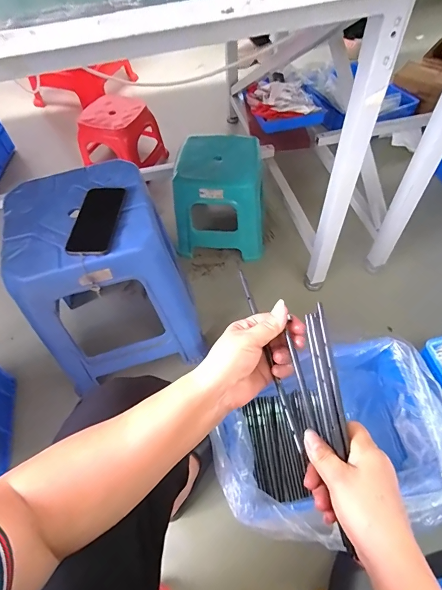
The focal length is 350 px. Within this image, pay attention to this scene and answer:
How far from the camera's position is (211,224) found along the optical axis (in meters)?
1.312

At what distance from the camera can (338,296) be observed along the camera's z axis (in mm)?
1026

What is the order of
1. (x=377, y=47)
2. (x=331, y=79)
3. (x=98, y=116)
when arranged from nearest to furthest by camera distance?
(x=377, y=47), (x=98, y=116), (x=331, y=79)

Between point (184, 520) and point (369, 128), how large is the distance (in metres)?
0.853

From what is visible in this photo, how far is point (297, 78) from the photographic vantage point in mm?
1392

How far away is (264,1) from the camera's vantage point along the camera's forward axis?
13.68 inches

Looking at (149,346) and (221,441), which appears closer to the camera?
(221,441)

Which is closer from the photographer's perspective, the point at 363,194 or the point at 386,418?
the point at 386,418

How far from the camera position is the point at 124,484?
12.55 inches

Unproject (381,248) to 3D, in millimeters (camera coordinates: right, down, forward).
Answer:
(443, -127, 967)

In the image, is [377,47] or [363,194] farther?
[363,194]

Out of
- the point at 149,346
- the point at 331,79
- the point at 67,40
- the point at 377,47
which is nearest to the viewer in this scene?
the point at 67,40

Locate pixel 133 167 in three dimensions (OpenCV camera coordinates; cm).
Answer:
(-18.0, -26.2, 72.3)

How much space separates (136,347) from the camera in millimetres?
810

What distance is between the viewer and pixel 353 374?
0.906 meters

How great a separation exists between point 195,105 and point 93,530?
5.087 ft

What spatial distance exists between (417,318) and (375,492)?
0.792 meters

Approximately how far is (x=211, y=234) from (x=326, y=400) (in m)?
0.790

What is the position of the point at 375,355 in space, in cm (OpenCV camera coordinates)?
(36.2, 14.0, 82.0)

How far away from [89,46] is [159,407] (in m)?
0.370

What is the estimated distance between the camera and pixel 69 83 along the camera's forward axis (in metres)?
1.507

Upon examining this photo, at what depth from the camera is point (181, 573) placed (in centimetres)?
68.9

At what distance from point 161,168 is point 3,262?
0.686 m
